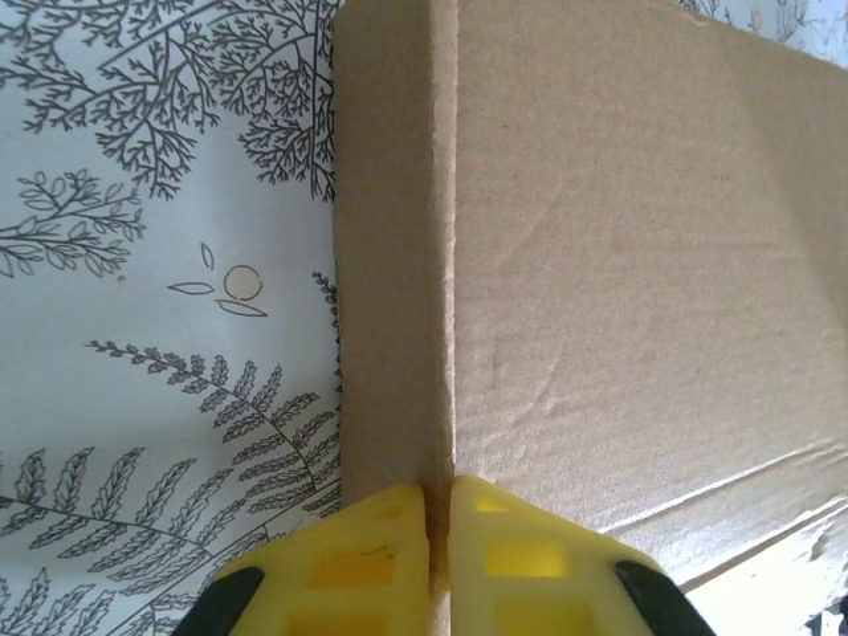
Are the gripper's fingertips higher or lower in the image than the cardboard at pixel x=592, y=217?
Lower.
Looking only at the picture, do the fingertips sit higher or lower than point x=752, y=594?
Higher.
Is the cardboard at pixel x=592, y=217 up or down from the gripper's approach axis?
Up.
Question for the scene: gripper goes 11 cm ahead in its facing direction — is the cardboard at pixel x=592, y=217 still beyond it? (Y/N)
N.
